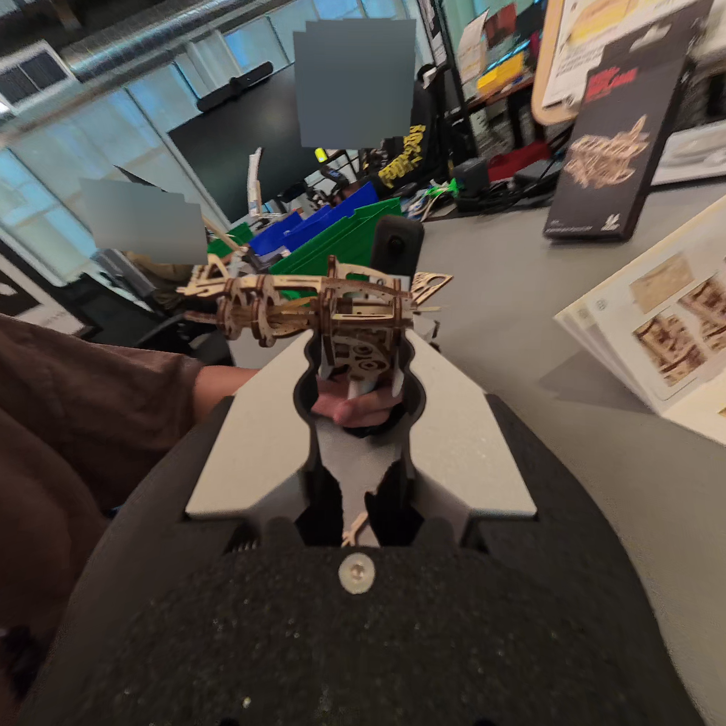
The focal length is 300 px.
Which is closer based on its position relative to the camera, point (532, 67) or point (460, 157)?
point (460, 157)

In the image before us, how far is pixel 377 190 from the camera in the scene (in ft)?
4.216

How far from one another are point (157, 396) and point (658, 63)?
2.143 feet

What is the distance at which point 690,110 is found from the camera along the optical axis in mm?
1652

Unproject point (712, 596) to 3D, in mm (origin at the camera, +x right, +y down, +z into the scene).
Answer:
(152, 101, 132)

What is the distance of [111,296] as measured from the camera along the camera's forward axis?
1.444 meters

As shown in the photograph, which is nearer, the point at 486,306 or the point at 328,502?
the point at 328,502

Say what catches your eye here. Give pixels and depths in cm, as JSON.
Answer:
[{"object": "grey table", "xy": [511, 275], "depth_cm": 40.1}, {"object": "tall black model box", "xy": [613, 157], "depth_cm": 33.5}, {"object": "thin wooden strip", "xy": [355, 528], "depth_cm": 23.4}]

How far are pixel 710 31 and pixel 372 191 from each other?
80.4 cm

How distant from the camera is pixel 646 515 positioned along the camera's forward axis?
162 millimetres

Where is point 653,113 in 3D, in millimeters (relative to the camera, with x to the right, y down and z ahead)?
(290, -249, 304)

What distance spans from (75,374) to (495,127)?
590.2 cm

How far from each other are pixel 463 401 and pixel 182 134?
167.58 inches

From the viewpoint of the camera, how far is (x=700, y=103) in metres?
1.699

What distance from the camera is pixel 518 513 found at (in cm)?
6.2

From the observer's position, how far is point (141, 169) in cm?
412.2

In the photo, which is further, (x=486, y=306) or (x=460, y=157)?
(x=460, y=157)

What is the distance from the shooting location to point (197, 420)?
419 mm
